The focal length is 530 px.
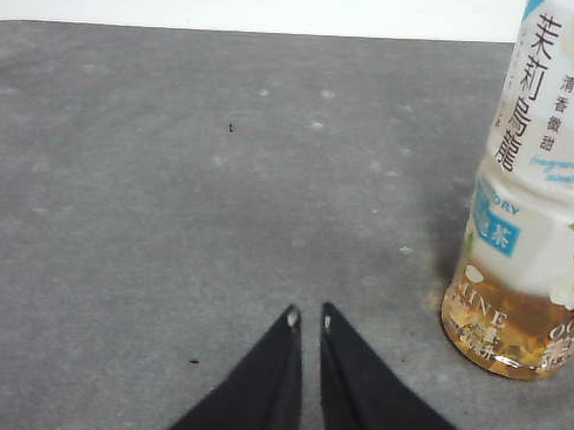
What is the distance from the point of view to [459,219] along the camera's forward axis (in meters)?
0.367

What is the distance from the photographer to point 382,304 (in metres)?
0.298

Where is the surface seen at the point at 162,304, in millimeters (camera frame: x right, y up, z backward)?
(-67, -48, -293)

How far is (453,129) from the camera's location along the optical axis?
48.3 centimetres

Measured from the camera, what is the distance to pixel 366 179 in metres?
0.405

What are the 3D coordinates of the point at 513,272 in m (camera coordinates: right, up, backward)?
(0.096, -0.024, -0.224)

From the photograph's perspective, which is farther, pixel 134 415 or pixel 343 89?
pixel 343 89

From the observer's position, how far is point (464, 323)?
0.259 m

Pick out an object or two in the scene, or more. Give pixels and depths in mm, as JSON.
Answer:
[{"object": "pale bottle", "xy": [561, 157], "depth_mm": 190}]

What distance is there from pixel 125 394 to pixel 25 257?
12.3cm

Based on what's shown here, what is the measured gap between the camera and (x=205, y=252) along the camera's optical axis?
329mm

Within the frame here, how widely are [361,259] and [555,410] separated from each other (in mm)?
130

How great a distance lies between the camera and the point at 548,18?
177mm

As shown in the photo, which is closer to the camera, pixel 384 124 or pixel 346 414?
pixel 346 414

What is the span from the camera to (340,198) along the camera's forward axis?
1.254 feet

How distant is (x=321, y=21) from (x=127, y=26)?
0.251m

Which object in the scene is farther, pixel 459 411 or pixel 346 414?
pixel 459 411

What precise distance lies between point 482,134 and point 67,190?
0.351m
